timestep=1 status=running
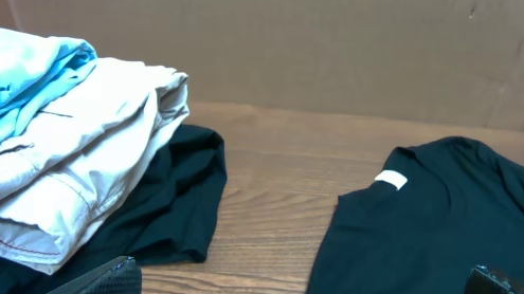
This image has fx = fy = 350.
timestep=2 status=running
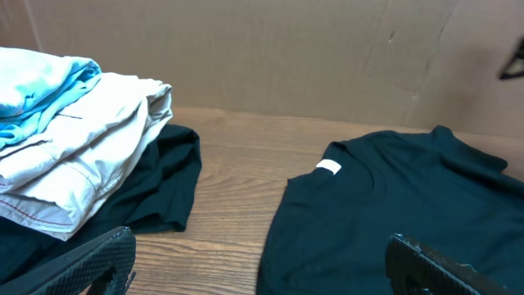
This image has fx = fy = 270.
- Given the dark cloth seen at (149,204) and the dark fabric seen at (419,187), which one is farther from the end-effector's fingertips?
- the dark fabric
